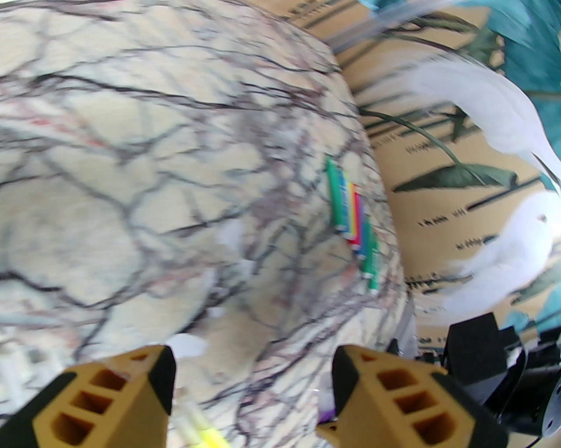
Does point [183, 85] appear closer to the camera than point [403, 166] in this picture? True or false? True.
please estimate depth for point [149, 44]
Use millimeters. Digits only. 247
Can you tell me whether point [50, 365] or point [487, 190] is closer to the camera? point [50, 365]
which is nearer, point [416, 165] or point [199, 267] point [199, 267]
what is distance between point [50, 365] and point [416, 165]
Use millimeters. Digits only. 776
